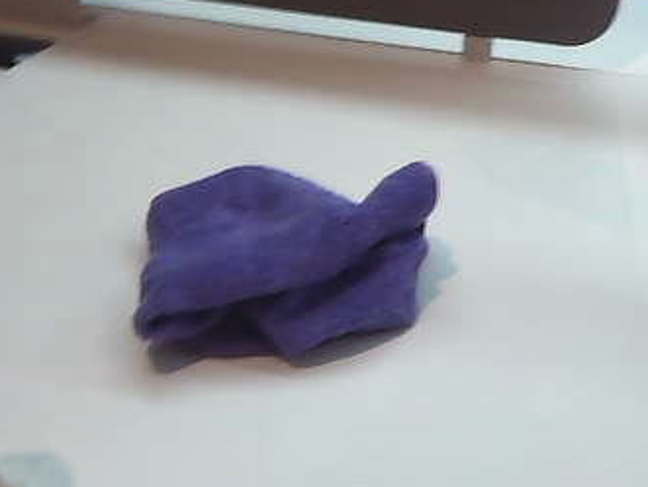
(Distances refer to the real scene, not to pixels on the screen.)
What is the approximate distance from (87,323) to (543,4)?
390 mm

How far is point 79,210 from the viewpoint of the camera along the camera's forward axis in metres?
0.513

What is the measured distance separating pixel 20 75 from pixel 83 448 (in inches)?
15.44

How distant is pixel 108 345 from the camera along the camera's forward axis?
41.4cm

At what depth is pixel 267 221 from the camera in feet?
1.399

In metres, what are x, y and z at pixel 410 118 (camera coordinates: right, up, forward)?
(0.058, 0.085, 0.597)

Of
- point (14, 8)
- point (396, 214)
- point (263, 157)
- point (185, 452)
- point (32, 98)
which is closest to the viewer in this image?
point (185, 452)

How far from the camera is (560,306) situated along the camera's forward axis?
1.384ft

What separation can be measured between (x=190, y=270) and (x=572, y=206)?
22.7cm

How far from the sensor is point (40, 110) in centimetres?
62.4

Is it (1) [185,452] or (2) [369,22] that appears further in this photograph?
(2) [369,22]

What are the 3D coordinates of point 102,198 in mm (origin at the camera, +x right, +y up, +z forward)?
(-125, 26, 523)

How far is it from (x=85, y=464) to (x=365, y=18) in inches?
17.19

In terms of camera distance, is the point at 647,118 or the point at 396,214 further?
the point at 647,118

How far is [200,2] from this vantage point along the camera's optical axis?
2.543 ft

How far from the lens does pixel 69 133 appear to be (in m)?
0.591

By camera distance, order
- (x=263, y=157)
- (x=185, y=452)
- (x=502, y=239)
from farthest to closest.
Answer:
(x=263, y=157) → (x=502, y=239) → (x=185, y=452)

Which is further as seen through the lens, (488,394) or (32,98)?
(32,98)

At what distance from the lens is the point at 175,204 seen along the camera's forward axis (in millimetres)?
460

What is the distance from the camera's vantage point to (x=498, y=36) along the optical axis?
651 millimetres

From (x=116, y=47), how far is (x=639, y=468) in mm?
530

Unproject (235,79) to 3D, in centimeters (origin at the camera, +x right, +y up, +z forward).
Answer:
(-6.5, 12.1, 66.0)

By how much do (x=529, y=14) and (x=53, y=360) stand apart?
41.0 cm
